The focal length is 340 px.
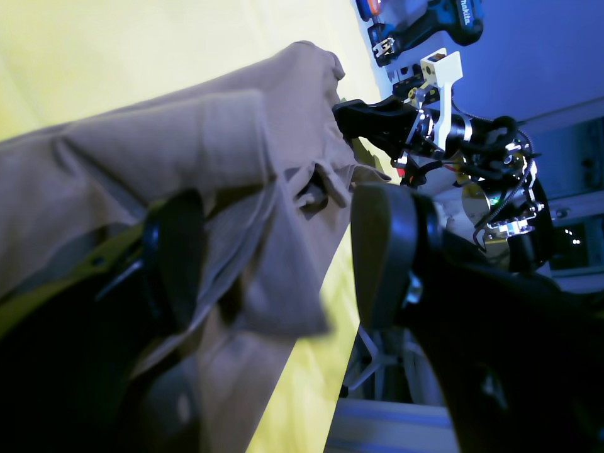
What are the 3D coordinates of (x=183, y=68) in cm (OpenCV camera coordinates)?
(-7.2, -9.5, 20.3)

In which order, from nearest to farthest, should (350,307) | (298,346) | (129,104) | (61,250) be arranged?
(61,250)
(129,104)
(298,346)
(350,307)

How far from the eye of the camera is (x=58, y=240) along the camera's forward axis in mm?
111

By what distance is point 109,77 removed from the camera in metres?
0.157

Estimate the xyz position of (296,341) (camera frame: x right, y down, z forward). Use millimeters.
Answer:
(-4, 84, 249)

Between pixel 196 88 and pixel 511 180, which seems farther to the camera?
pixel 511 180

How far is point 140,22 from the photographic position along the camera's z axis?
179 mm

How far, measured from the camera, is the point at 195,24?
0.723 ft

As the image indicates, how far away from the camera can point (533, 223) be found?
1.459 ft

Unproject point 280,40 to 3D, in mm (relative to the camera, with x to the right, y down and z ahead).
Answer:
(-22, -179, 330)

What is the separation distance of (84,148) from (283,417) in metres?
0.192

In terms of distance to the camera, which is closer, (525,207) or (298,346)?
(298,346)

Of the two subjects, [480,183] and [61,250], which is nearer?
[61,250]

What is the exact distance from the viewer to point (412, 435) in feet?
0.986

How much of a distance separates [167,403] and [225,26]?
24.9cm

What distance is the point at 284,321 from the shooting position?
0.674 feet

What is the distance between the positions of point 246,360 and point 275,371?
27 millimetres

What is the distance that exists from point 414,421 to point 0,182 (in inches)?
13.49

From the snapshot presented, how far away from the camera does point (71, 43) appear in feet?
0.468

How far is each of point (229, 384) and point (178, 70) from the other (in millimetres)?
180

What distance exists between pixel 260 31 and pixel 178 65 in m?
0.129

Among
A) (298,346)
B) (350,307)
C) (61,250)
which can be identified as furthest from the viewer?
(350,307)

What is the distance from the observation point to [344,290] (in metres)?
0.340
